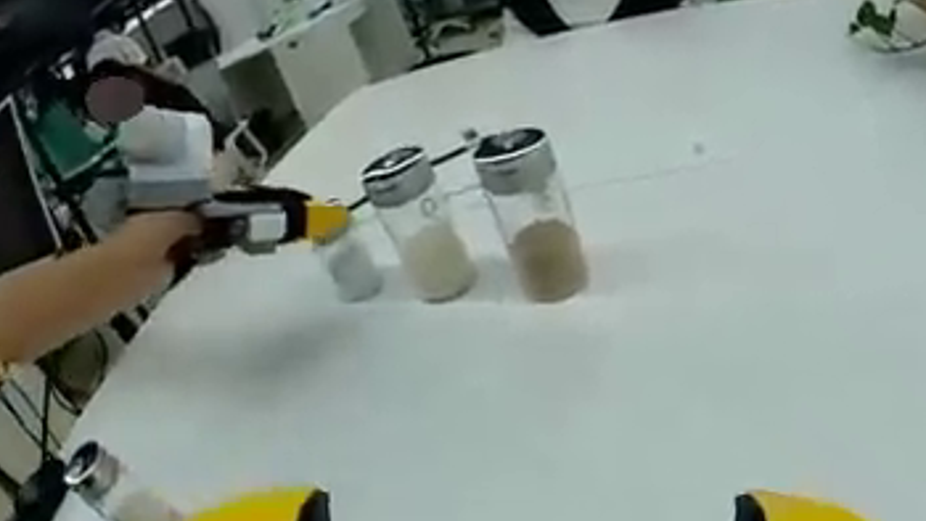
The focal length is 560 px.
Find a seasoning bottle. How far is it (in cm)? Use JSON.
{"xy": [517, 157], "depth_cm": 36.5}
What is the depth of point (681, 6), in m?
0.999
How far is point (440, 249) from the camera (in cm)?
44.3
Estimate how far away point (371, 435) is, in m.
0.365
